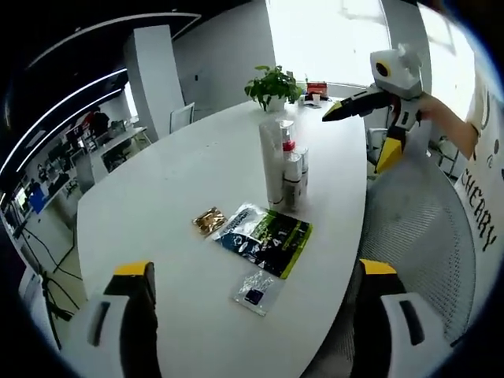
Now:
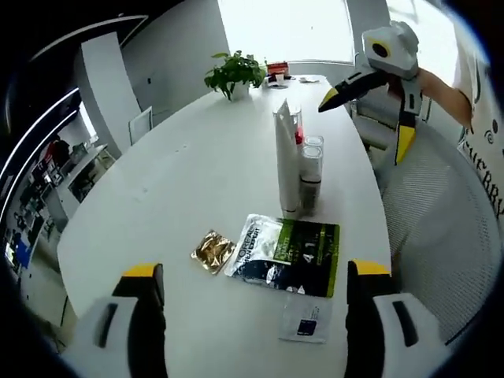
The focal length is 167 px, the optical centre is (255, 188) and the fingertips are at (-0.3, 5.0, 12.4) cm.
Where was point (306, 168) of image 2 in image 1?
[287, 170]
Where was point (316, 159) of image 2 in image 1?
[295, 163]
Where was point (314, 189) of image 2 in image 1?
[293, 188]
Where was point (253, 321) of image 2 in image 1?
[217, 277]
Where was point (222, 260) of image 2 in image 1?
[213, 228]
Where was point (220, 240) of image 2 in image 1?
[217, 215]
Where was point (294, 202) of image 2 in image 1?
[277, 196]
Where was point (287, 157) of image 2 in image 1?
[269, 158]
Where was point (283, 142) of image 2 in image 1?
[265, 146]
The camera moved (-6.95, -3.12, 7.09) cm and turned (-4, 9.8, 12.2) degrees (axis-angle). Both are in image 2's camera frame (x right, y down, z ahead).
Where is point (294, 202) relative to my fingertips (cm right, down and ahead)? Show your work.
Same point in image 1: (277, 196)
Lens distortion: small
With the camera's turn undone = (277, 196) rotated by (4, -9.8, -12.2) degrees = (248, 183)
Shift in x = 248 − 294 = -46 px
Pixels from centre = 248 − 255 = -7 px
Depth = (focal length × move right − pixels from centre × move ahead) ÷ shift = (167 × (-6.95) − (-7) × 7.09) ÷ (-46) = (-1160.65 − (-49.63)) ÷ (-46) = -1111.02 ÷ (-46) = 24.2 cm
Right of the camera = (x − centre x) × depth ÷ focal length = (294 − 255) × 24.2 ÷ 167 = 5.7 cm
Down from the camera = (y − centre y) × depth ÷ focal length = (202 − 188) × 24.2 ÷ 167 = 2.0 cm
Offset = (right, down, depth) − fingertips = (5.7, 2.0, 24.2) − (-0.3, 5.0, 12.4) = (6.0, -3.0, 11.8) cm
Would closing now pinch that exact spot? no
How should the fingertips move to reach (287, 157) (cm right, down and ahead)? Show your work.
Same point in image 1: (269, 158)
Lens distortion: small
With the camera's turn undone = (269, 158) rotated by (4, -9.8, -12.2) degrees = (233, 146)
Shift in x = 233 − 287 = -54 px
Pixels from centre = 233 − 255 = -22 px
Depth = (focal length × move right − pixels from centre × move ahead) ÷ shift = (167 × (-6.95) − (-22) × 7.09) ÷ (-54) = (-1160.65 − (-155.98)) ÷ (-54) = -1004.67 ÷ (-54) = 18.6 cm
Right of the camera ≈ 3.7 cm
Down from the camera ≈ -3.6 cm
Offset = (right, down, depth) − fingertips = (3.7, -3.6, 18.6) − (-0.3, 5.0, 12.4) = (4.0, -8.6, 6.2) cm
Would closing now pinch that exact spot? no
